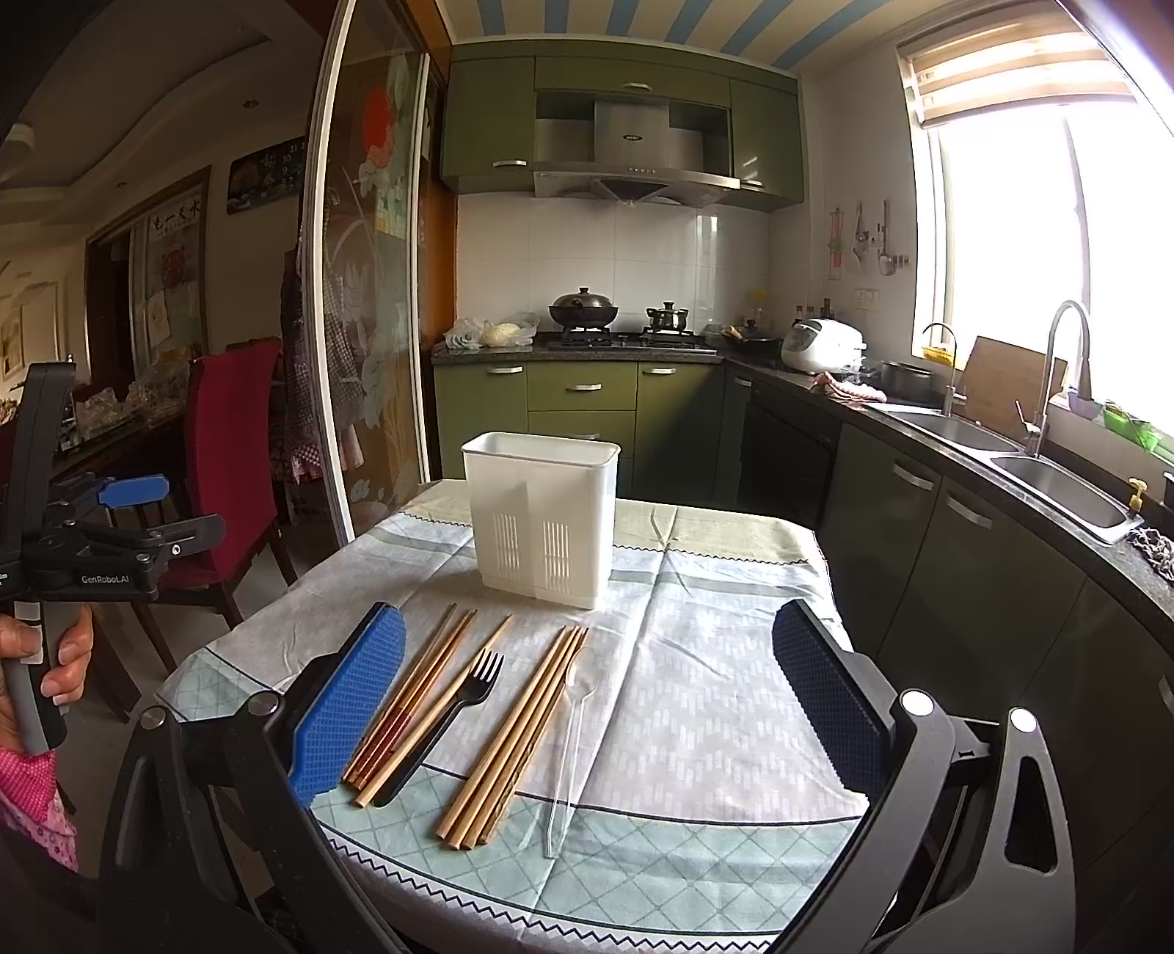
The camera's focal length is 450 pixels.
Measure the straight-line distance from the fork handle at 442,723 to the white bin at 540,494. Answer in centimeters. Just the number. 21.7
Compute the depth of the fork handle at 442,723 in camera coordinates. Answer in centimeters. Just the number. 30.7
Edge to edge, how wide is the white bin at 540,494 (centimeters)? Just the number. 14.1
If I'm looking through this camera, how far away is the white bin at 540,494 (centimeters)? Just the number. 40.9
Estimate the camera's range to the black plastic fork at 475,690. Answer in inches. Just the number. 13.4
